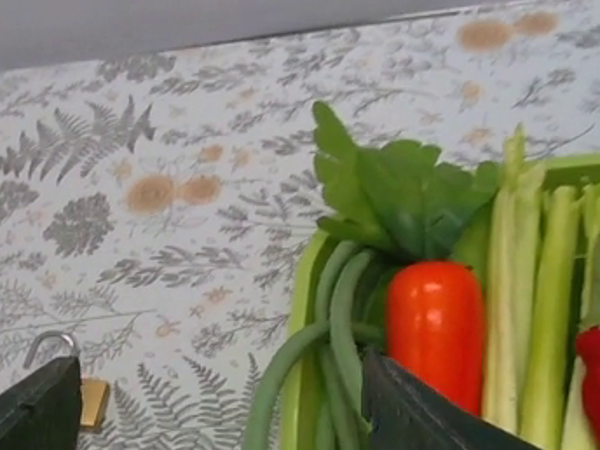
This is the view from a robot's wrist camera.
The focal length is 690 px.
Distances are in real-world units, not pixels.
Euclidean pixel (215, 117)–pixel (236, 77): 0.050 m.
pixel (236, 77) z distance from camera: 0.599 m.
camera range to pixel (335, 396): 0.311 m.
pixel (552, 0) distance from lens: 0.586 m.
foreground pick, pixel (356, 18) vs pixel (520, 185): Pixel (520, 185).
